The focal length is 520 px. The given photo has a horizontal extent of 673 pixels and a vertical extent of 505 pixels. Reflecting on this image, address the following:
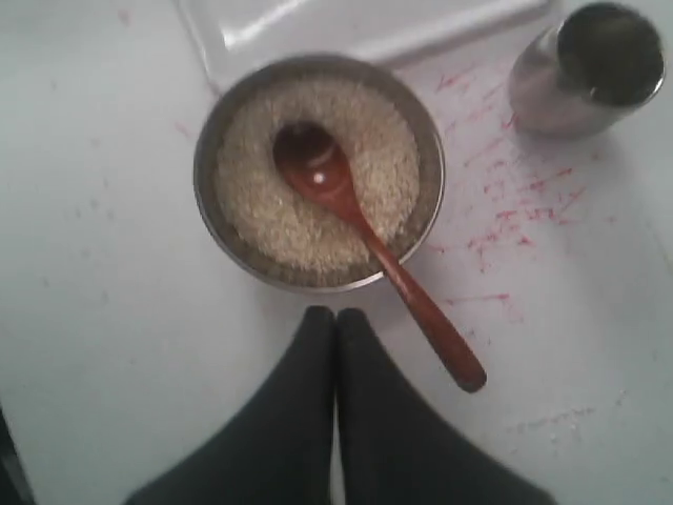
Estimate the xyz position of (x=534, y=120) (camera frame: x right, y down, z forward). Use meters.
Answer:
(0.131, -0.072, 0.344)

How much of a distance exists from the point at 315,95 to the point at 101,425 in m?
0.239

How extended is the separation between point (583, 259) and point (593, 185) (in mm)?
53

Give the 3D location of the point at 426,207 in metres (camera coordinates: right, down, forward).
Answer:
(0.053, -0.013, 0.301)

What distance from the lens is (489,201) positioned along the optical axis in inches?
14.15

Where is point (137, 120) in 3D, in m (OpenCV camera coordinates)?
(-0.134, -0.074, 0.353)

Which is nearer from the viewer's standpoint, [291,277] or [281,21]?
[291,277]

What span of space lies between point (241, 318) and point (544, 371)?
7.99 inches

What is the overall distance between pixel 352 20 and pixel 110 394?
30.0cm

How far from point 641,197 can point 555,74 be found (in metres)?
0.127

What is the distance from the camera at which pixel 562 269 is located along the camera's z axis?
357 millimetres

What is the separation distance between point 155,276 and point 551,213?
0.889 ft

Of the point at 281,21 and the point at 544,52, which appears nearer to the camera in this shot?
the point at 544,52

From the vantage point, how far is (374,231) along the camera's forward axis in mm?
304

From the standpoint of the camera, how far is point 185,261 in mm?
340

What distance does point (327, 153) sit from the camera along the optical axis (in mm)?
305

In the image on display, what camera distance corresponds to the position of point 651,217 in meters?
0.368

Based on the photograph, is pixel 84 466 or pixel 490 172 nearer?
pixel 84 466

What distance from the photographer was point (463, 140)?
36.7 centimetres

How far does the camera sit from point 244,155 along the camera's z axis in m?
0.295

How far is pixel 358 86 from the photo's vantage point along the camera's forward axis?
0.306 metres
